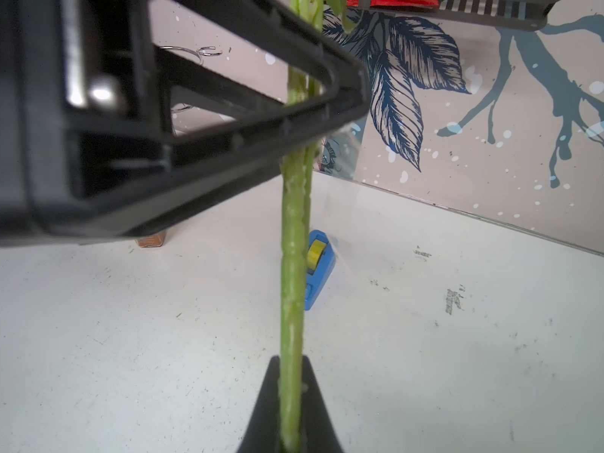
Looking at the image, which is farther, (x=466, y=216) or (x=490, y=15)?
(x=466, y=216)

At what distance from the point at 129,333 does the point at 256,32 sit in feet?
1.36

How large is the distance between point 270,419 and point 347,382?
1.044 ft

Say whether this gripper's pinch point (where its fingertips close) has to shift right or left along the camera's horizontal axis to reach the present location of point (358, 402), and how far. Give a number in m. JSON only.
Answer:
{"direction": "right", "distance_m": 0.074}

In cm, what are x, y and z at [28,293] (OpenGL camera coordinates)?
(-42.5, -9.6, -37.1)

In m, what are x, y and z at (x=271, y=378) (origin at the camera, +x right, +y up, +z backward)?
(-0.010, -0.044, -0.080)

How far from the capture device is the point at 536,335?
40.9 centimetres

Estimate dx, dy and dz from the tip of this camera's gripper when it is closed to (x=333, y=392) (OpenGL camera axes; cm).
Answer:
(4.3, -14.8, -23.5)

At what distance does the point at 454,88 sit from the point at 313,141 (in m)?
0.54

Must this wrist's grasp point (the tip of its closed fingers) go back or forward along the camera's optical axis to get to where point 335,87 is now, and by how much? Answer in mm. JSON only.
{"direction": "back", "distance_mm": 24}

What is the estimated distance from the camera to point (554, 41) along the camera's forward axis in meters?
0.40

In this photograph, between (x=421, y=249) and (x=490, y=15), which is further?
(x=421, y=249)

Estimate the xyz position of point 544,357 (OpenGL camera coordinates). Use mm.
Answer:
(349, -177, -388)

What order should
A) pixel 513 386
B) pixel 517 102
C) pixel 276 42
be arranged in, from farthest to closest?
pixel 517 102, pixel 513 386, pixel 276 42

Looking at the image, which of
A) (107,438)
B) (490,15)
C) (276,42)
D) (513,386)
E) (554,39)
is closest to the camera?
(276,42)

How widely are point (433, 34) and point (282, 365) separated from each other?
55.8cm

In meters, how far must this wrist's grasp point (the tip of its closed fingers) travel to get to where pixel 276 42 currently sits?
0.10

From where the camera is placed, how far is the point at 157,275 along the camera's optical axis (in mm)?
413

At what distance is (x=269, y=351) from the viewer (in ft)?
1.16

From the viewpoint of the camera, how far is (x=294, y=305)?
66 mm

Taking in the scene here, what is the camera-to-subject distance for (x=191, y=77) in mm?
92

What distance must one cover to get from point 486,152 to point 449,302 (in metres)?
0.30

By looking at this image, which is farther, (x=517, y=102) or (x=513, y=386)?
(x=517, y=102)

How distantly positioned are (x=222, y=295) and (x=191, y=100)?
0.35 m

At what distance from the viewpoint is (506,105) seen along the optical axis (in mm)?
469

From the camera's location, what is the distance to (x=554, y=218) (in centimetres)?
55.3

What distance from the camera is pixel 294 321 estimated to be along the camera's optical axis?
2.60 inches
